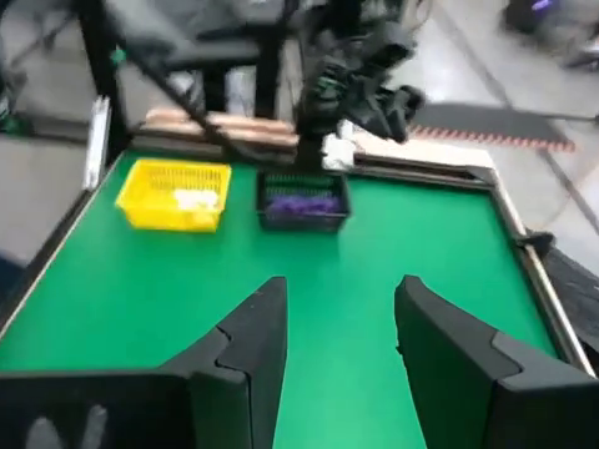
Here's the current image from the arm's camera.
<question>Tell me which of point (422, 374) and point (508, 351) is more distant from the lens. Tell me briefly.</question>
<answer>It would be point (422, 374).</answer>
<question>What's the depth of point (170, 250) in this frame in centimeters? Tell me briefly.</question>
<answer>That's 63.5 centimetres.</answer>
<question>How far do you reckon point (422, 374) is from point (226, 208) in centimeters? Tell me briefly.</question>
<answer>Roughly 65.0 centimetres in a straight line.</answer>
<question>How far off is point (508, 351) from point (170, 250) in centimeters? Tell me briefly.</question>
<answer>Straight line: 61.7 centimetres.</answer>
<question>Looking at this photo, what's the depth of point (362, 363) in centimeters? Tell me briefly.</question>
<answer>About 53.4 centimetres from the camera.</answer>
